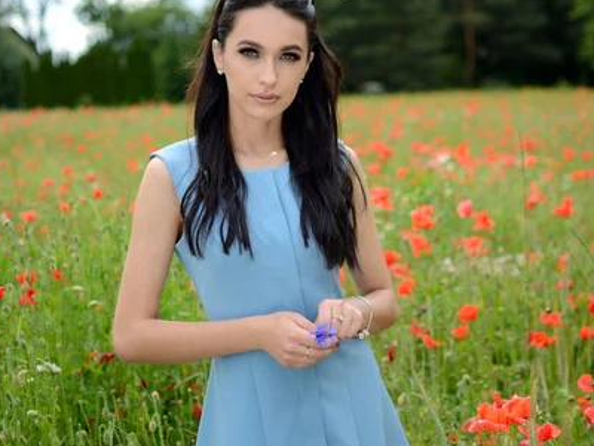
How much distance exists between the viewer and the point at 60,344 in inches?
102

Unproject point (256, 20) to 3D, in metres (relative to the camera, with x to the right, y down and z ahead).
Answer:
(-0.09, -0.43, 1.83)

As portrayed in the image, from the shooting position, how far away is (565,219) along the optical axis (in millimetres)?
5162

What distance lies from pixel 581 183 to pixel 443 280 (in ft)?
11.1

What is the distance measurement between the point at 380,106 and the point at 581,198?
10.0 m

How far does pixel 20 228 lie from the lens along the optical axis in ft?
12.1

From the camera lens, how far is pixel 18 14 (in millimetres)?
32236

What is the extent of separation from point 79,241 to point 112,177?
3.60m

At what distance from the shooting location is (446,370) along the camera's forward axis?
3231mm

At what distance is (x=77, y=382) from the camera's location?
2663 millimetres

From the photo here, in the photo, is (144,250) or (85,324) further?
(85,324)

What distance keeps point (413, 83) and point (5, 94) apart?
16.6 metres

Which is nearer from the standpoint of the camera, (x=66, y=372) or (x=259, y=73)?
(x=259, y=73)

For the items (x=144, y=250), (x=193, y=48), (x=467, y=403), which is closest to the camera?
(x=144, y=250)

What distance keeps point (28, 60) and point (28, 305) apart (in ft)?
80.0

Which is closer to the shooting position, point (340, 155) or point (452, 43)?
point (340, 155)

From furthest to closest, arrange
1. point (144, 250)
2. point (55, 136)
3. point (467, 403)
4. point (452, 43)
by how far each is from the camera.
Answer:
point (452, 43) > point (55, 136) > point (467, 403) > point (144, 250)

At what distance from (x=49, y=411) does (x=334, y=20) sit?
34.9 m

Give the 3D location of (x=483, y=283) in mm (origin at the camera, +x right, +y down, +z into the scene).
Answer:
(809, 261, 3778)

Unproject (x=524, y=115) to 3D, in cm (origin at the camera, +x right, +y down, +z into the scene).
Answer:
(350, -165, 1329)

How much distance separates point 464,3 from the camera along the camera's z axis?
39.3 m

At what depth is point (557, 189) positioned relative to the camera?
6367 mm

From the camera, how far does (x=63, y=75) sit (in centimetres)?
2580
